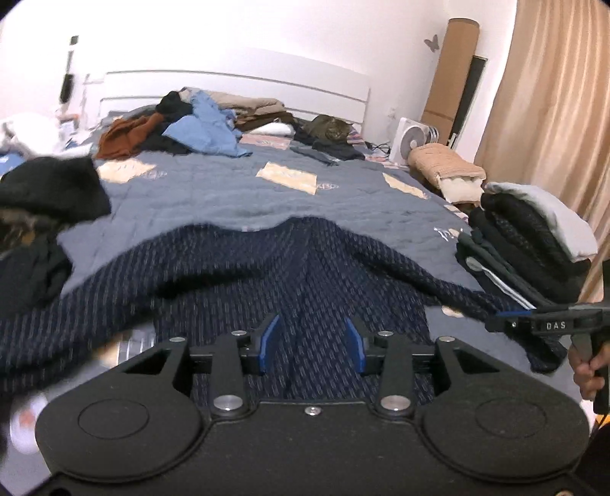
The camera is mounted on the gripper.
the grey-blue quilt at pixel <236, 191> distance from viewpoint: 73 cm
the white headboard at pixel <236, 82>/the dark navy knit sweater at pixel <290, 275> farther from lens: the white headboard
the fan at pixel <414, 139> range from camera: 181 cm
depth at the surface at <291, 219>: 61 cm
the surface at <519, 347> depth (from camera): 42 cm
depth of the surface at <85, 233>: 41 cm
